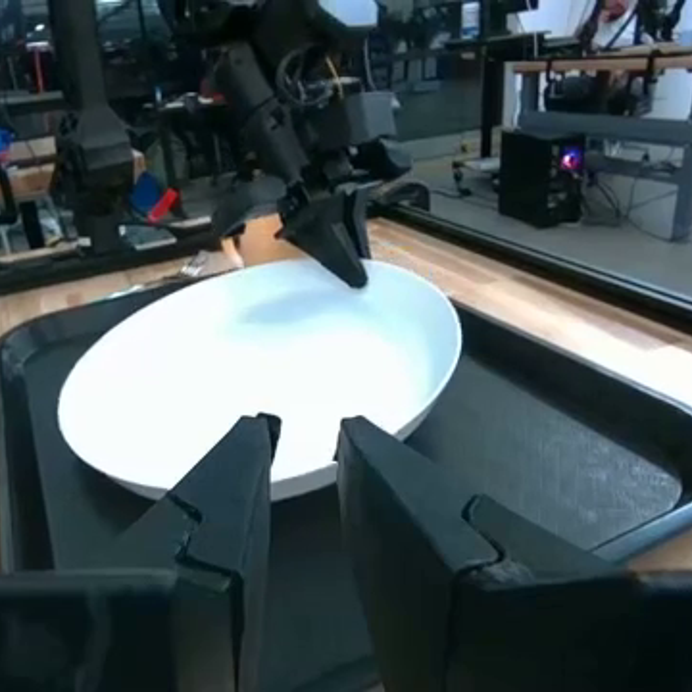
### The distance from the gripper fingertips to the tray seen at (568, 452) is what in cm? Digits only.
28.6

